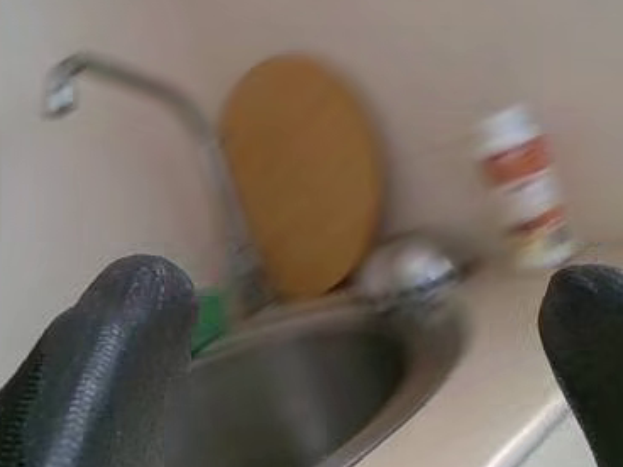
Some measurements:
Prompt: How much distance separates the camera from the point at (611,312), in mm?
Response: ~84 millimetres

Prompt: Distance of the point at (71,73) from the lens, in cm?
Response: ~68.9 centimetres

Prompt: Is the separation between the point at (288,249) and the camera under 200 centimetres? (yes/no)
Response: yes

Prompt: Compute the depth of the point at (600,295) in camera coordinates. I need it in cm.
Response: ~8.9 centimetres

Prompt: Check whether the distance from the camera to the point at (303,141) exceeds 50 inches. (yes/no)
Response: no

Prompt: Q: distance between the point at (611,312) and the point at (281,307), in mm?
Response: ~723 millimetres

